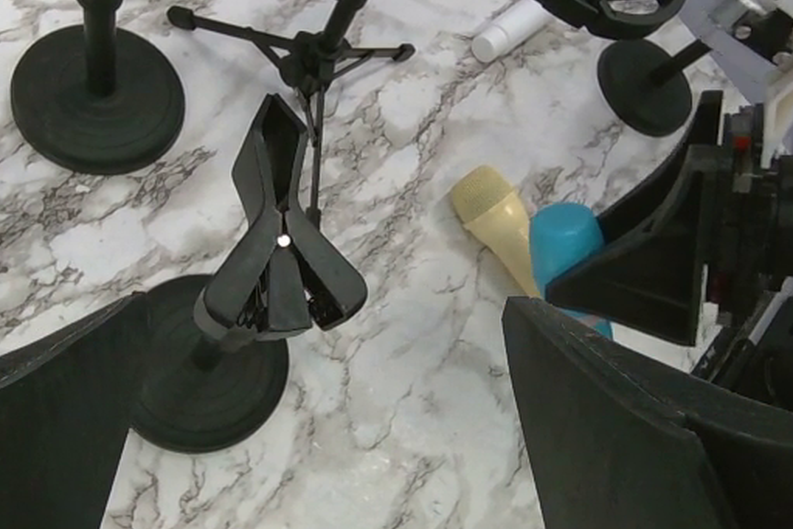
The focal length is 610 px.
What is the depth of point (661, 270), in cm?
29.3
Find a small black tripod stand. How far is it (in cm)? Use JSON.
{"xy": [320, 58], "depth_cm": 41.3}
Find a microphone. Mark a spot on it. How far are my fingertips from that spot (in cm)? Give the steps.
Where the fingertips would meet: pixel (331, 313), depth ≈ 14.9 cm
Microphone: pixel (489, 210), depth ≈ 45.1 cm
Forward = object depth - fingertip depth = 45.1 - 14.9 = 30.2 cm
Right of the fingertips ≈ 10.4 cm
Down from the fingertips ≈ -3.9 cm
Straight-line distance = √(forward² + right² + down²) = √(30.2² + 10.4² + (-3.9)²) = 32.2 cm
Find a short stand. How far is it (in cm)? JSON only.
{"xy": [644, 86], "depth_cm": 60.4}
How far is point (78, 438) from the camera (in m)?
0.11
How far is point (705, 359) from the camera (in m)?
0.54
